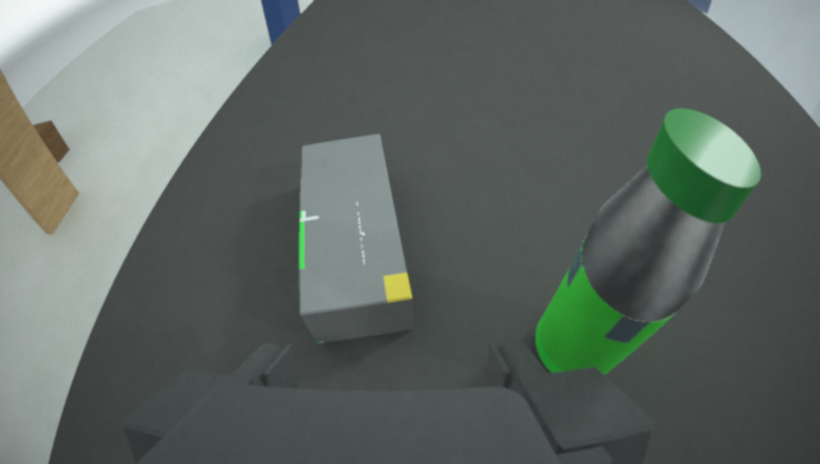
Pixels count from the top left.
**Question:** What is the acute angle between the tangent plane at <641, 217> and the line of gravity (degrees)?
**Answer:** 17°

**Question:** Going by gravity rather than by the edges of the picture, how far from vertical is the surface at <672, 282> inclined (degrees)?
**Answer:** 17°

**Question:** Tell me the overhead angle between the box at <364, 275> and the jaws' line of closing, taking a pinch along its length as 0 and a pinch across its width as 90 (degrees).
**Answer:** 81°

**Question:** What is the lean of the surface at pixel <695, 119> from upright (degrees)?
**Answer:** 90°

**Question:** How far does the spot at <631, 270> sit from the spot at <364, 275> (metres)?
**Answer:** 0.113 m

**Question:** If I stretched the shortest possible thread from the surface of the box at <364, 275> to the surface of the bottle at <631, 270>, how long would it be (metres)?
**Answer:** 0.059 m

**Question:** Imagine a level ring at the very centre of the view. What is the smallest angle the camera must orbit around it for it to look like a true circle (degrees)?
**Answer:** 38°

